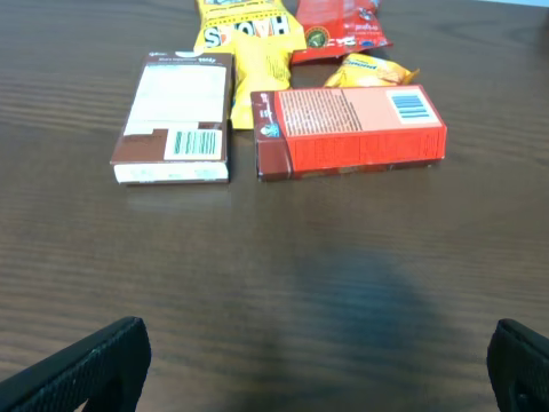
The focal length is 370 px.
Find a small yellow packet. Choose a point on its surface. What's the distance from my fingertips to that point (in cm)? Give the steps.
Where the fingertips would meet: pixel (312, 337), depth ≈ 9.5 cm
Small yellow packet: pixel (261, 57), depth ≈ 32.7 cm
Forward = object depth − fingertip depth = 32.7 − 9.5 = 23.2 cm
Right of the fingertips ≈ -4.8 cm
Down from the fingertips ≈ -16.5 cm
Straight-line distance = √(forward² + right² + down²) = √(23.2² + (-4.8)² + (-16.5)²) = 28.9 cm
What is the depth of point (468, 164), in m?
0.31
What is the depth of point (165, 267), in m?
0.23
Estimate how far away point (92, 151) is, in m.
0.29
